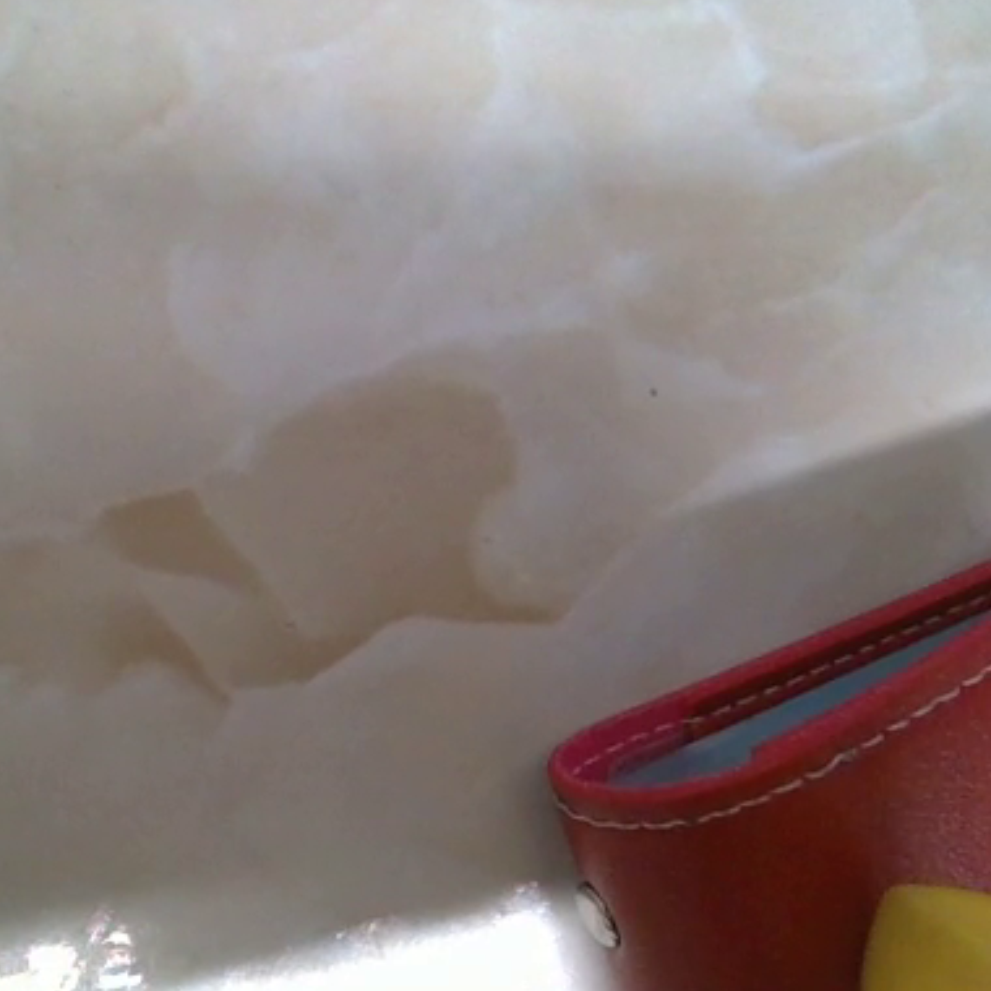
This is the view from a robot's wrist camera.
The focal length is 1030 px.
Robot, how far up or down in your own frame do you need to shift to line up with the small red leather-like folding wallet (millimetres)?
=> up by 17 millimetres
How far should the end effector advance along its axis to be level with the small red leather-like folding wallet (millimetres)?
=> 8 millimetres
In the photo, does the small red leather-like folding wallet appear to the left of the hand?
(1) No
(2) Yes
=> (1) No
